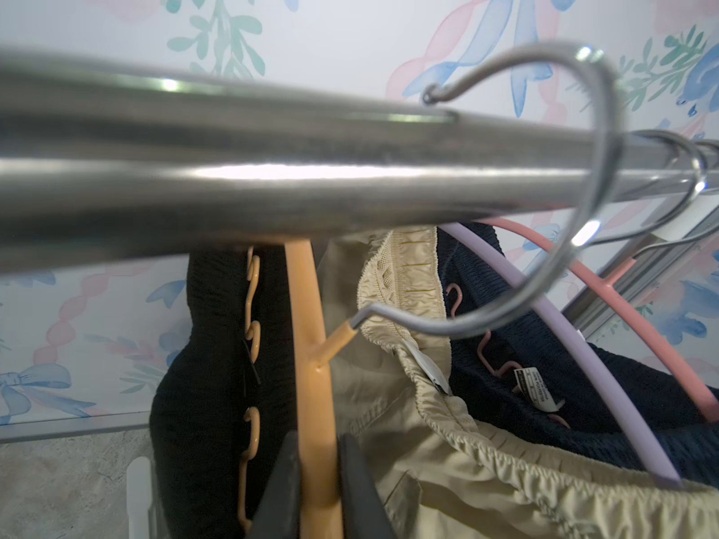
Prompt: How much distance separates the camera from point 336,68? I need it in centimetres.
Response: 28.9 centimeters

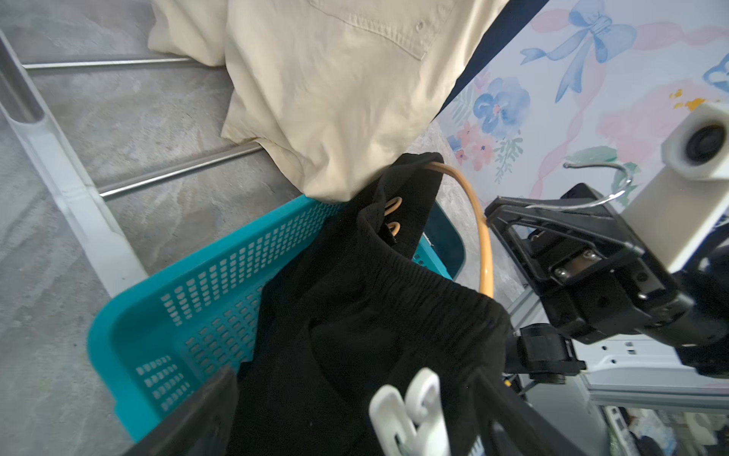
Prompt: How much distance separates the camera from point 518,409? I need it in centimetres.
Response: 7.0 centimeters

